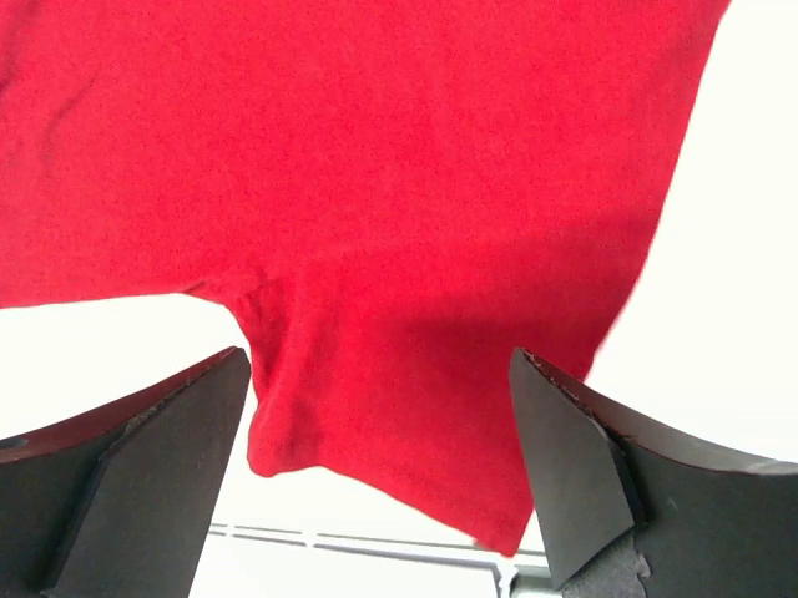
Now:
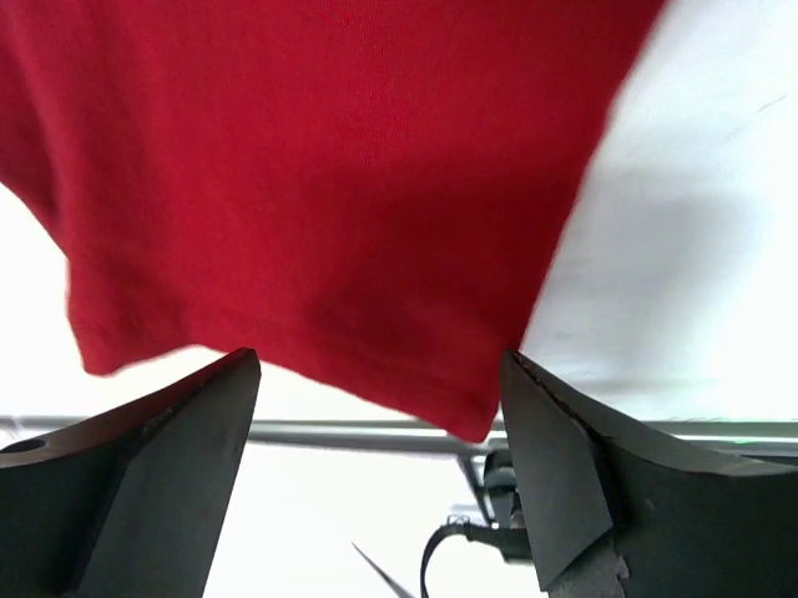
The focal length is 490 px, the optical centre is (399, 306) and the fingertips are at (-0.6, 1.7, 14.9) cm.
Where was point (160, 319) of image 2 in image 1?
[307, 444]
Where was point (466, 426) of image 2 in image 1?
[502, 542]
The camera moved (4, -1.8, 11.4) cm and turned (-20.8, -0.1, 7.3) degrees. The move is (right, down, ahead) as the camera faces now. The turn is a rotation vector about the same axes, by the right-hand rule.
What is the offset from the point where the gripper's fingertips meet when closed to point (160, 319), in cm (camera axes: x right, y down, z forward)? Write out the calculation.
Same point in image 1: (307, 444)
Lens distortion: small
With the camera's turn undone = (307, 444) rotated by (20.8, 0.1, -7.3) degrees = (318, 273)
Parallax in x = 318 - 160 = 158 px
Pixels from centre = 318 - 399 = -81 px
Depth = (focal length * move right - pixels from centre * move ahead) / parallax = (490 * 4 - (-81) * 11.4) / 158 = (1960 - (-923.4)) / 158 = 2883.4 / 158 = 18.2 cm
Right of the camera = (x - centre x) * depth / focal length = (160 - 399) * 18.2 / 490 = -8.9 cm
Down from the camera = (y - centre y) * depth / focal length = (319 - 306) * 18.2 / 490 = 0.5 cm
Offset = (right, down, depth) - fingertips = (-8.9, 0.5, 18.2) - (-0.6, 1.7, 14.9) = (-8.3, -1.2, 3.3) cm
If I closed now, would that point be between the fingertips? no
